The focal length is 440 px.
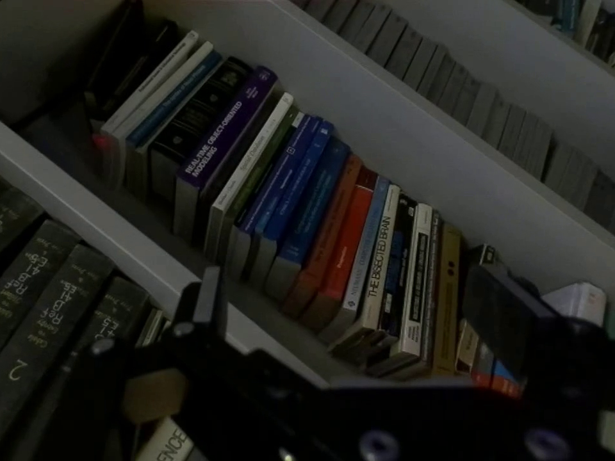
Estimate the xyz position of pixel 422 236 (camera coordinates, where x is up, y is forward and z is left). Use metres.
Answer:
(-0.009, 0.667, -0.167)

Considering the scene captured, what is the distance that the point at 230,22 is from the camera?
64.7cm

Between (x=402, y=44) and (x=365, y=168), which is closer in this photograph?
(x=365, y=168)

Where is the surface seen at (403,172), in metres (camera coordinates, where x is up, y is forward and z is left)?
(0.088, 0.682, -0.143)

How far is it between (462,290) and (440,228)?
0.319ft

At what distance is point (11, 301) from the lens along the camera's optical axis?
38.7 cm

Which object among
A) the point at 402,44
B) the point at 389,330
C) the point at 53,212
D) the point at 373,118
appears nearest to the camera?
the point at 53,212

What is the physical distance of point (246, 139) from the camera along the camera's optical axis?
62.3cm

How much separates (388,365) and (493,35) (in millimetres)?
611

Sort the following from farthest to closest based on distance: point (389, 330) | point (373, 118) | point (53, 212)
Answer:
point (373, 118) > point (389, 330) > point (53, 212)

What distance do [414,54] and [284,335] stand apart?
0.58 m

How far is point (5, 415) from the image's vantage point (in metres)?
0.35

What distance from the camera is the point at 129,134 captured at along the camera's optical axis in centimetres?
58.6

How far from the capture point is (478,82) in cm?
87.9

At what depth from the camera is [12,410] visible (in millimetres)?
351

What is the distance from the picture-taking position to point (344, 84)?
62.3cm

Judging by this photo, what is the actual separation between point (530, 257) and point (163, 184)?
542 mm

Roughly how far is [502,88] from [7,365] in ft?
2.96

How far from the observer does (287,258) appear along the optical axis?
582 mm

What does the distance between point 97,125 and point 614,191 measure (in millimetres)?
908

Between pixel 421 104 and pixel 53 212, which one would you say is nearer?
pixel 53 212

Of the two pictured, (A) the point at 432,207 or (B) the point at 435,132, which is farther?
(A) the point at 432,207

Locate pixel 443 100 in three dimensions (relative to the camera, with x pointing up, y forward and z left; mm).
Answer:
(237, 825, -244)
